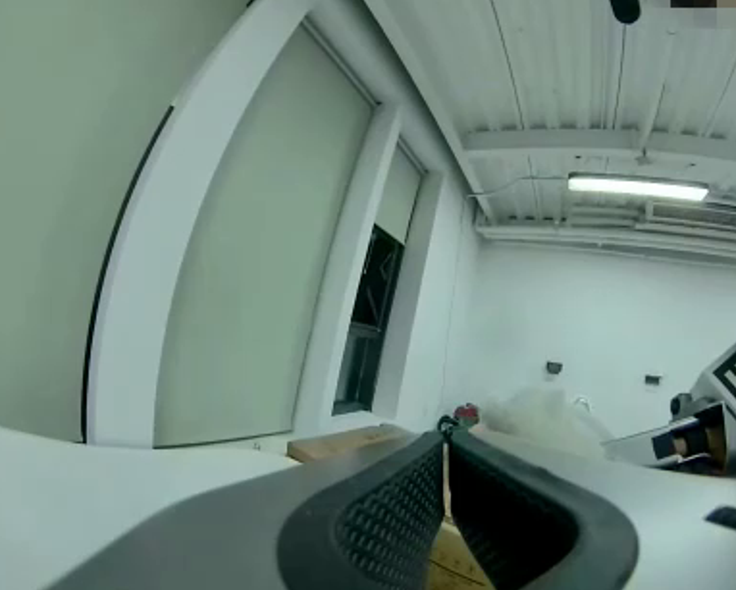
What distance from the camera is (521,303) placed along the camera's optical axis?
2.949 metres

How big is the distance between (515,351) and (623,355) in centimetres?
118.3

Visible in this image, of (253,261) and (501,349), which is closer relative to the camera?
(253,261)

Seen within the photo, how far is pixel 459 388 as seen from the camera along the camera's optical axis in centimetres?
313.8

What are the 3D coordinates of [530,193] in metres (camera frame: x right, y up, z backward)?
(1.665, 1.088, -2.627)

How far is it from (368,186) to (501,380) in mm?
2510

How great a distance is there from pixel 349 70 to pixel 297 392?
1803 mm

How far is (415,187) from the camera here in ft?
7.444

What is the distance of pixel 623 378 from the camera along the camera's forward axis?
7.153ft

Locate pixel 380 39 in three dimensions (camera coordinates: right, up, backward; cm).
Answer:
(-0.6, 143.5, -134.5)

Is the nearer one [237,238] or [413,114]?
[237,238]

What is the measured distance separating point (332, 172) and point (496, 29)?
1222 mm

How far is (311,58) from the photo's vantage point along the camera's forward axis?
1.272 meters

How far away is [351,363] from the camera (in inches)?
90.79

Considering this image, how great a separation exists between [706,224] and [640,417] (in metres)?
2.040

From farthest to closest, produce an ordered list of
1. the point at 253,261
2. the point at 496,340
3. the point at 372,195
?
the point at 496,340, the point at 372,195, the point at 253,261

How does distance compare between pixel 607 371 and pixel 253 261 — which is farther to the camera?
pixel 607 371

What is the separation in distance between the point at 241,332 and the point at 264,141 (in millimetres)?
833

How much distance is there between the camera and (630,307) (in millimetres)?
2261

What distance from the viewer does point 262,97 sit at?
114.7 cm

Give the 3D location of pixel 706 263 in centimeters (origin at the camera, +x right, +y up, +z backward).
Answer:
(354.2, 35.3, -178.8)

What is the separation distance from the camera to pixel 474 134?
2.024 metres

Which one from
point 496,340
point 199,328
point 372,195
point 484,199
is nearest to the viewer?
point 199,328
